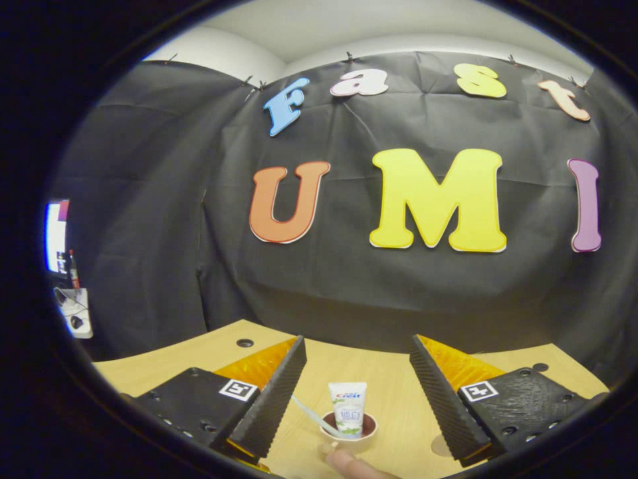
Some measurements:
**Question:** camera to the surface at column 313, row 390 longer than camera to the surface at column 409, row 285? Reply YES or NO.
**Answer:** NO

**Question:** The surface at column 257, row 150 to the surface at column 313, row 390, how far?
**Answer:** 100 centimetres

**Question:** does the surface at column 257, row 150 exceed 40 centimetres in distance from the camera
Reply YES or NO.
**Answer:** YES

**Question:** Am I right that the surface at column 214, row 332 is closer to the camera than the surface at column 471, row 149, or not? Reply YES or NO.
**Answer:** NO

**Question:** From where this photo was taken, how far away is the surface at column 319, row 395?
**Answer:** 35 centimetres

**Question:** Estimate how far from the lens the surface at column 408, row 375 is.
**Answer:** 39 centimetres

